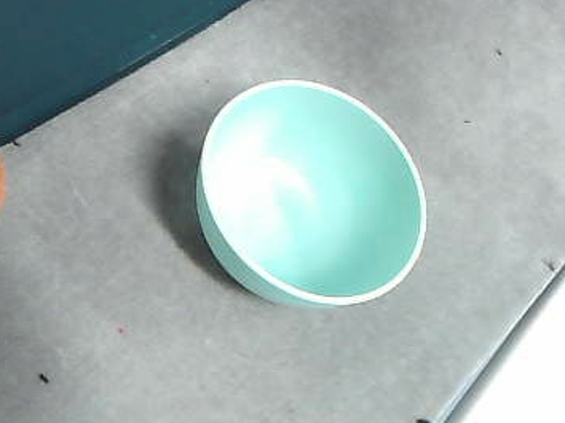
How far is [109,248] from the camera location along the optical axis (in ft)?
1.18

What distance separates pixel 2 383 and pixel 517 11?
0.45m

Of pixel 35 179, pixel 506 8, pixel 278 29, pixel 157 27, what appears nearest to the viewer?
pixel 35 179

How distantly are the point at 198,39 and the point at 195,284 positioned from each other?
155 mm

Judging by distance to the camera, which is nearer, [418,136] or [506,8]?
[418,136]

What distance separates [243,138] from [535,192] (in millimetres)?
210

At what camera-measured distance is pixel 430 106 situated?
492 millimetres

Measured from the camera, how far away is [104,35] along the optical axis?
407mm

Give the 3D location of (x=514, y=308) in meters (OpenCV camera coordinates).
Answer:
(0.138, 0.059, 0.449)

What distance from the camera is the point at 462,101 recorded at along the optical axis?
0.51 meters

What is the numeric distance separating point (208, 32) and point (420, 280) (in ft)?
0.64

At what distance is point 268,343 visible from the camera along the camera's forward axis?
0.37 meters

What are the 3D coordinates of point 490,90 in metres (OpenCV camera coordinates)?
(0.140, -0.082, 0.521)

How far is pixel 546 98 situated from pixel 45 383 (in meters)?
0.40

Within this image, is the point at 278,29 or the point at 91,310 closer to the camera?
the point at 91,310

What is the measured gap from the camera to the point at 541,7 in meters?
0.58

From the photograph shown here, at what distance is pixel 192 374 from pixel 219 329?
2.8 cm

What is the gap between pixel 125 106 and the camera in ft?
1.30

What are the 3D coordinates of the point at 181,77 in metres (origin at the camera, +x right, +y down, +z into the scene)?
(-0.059, -0.077, 0.421)

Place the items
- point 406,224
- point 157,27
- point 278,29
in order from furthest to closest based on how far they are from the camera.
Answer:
1. point 278,29
2. point 157,27
3. point 406,224

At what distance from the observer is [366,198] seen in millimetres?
412

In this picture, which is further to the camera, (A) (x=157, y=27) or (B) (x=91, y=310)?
(A) (x=157, y=27)

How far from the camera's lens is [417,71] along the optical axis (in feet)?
1.65
